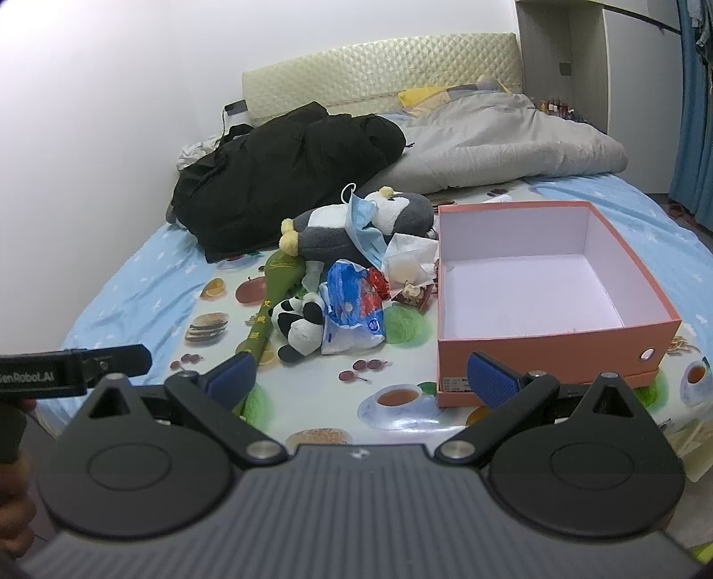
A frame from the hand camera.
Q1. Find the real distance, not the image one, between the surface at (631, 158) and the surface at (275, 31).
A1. ~244.5 cm

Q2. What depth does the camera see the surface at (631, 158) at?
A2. 148.0 cm from the camera.

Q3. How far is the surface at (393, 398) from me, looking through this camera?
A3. Around 40.8 cm.

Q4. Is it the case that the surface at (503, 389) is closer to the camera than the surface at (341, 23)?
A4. yes

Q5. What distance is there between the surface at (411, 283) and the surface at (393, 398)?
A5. Somewhere around 23.8 cm.

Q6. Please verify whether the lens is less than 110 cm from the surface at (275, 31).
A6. no

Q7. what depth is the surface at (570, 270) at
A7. I'd estimate 53.6 cm.

